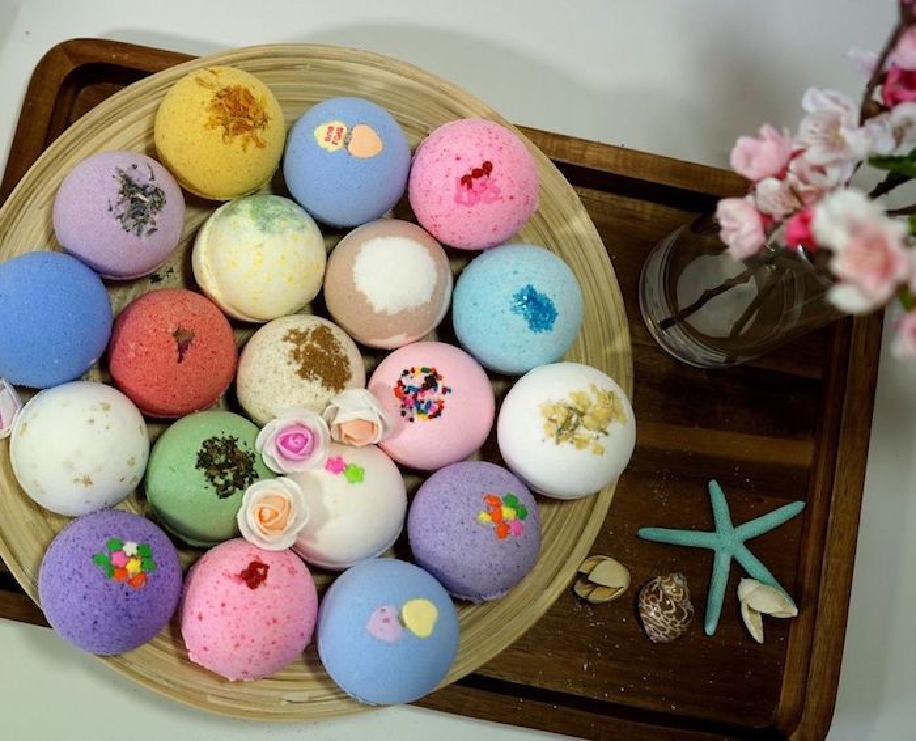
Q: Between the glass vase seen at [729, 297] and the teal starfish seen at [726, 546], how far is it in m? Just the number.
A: 0.126
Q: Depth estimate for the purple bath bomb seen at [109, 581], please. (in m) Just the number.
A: 0.604
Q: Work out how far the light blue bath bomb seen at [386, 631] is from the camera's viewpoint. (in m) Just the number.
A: 0.611
